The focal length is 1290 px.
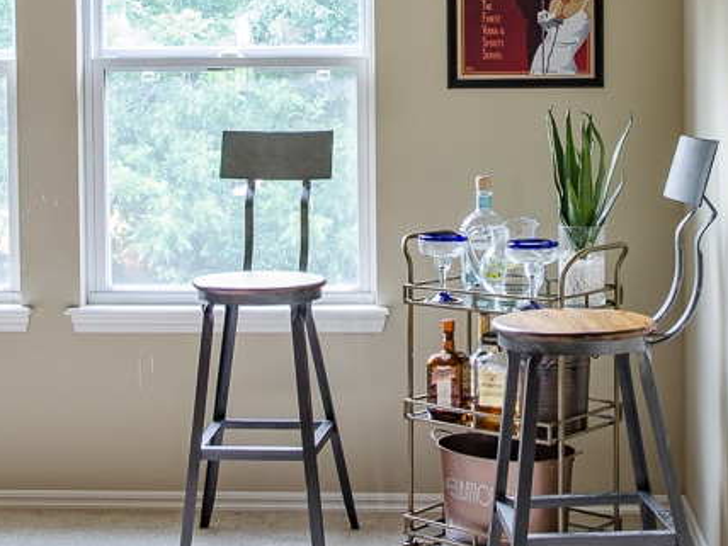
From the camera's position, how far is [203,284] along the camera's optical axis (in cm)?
323

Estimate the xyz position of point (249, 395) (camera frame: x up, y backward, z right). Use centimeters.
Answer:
(-36, -376, -34)

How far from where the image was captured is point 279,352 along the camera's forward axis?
3750 millimetres

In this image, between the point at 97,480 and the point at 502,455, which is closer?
the point at 502,455

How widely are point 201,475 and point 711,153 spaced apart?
1.79 metres

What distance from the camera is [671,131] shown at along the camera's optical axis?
3694mm

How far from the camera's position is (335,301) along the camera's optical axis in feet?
12.4

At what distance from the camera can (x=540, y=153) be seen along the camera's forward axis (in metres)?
3.70

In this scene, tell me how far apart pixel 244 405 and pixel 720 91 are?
1.59 metres

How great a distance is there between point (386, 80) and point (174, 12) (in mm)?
659

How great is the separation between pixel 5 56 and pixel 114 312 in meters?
0.82

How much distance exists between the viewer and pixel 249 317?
3716mm

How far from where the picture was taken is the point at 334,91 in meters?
3.77

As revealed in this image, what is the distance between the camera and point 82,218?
3.73m

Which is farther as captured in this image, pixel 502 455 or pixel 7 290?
pixel 7 290

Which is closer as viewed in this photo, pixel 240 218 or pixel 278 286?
pixel 278 286

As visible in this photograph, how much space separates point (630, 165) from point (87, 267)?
1.59 metres

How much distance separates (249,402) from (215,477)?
0.98ft

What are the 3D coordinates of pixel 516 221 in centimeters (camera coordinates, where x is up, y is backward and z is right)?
(13, -339, 39)

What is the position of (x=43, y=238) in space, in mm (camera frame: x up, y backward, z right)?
(99, -3724, -937)

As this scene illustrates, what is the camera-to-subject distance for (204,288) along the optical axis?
321cm
